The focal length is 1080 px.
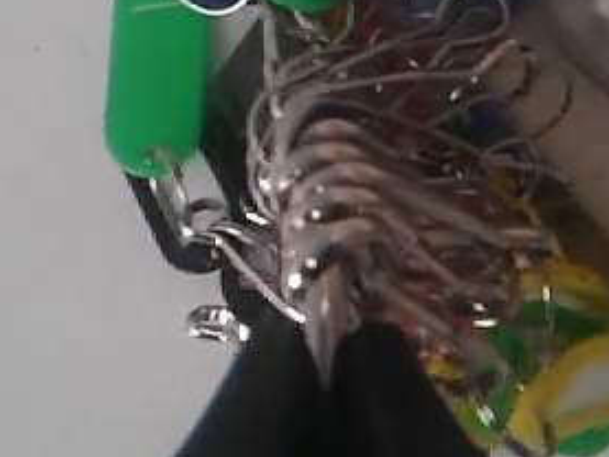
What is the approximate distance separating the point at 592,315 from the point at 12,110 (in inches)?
5.35

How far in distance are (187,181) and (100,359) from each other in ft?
0.147

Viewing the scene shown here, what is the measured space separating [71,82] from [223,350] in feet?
0.219

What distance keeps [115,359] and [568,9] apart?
0.394 ft

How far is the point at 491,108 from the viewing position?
5.99 inches

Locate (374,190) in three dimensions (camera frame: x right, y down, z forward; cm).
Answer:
(0.8, -0.5, 12.9)

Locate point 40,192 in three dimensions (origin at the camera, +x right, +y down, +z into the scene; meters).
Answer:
(-0.057, -0.008, 0.236)

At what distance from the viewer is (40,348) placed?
9.26 inches

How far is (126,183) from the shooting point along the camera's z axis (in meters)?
0.228

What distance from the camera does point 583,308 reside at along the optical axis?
0.164 meters

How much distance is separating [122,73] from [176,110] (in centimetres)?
1.3

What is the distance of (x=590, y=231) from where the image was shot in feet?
0.538

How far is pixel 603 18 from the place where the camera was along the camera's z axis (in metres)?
0.159

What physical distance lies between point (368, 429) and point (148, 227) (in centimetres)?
13.8

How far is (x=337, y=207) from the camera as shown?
0.413 feet

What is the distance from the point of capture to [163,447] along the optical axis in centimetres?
22.5

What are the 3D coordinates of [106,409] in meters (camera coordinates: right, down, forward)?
(-0.041, 0.037, 0.230)

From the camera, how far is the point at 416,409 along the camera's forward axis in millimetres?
97
